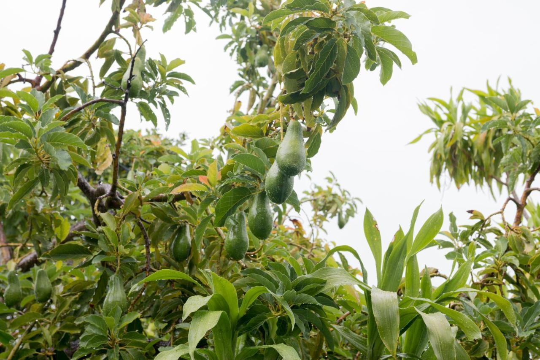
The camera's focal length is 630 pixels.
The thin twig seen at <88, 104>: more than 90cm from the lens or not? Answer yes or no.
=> yes
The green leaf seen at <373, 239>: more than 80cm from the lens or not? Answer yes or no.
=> yes
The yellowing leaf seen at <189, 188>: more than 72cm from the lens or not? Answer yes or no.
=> yes
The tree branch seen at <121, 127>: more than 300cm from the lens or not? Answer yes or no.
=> no
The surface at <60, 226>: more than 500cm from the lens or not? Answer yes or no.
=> no
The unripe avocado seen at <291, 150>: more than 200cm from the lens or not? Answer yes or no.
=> no
